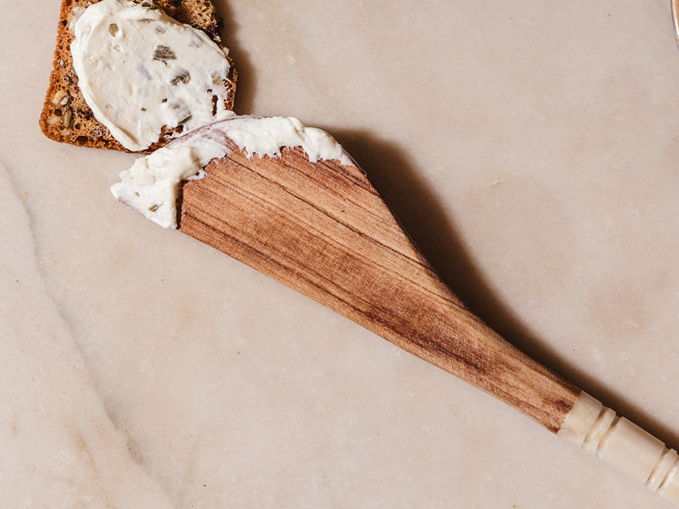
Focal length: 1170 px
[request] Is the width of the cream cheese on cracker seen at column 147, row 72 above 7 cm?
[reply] No.
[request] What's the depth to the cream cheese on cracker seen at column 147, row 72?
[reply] About 0.235 m.
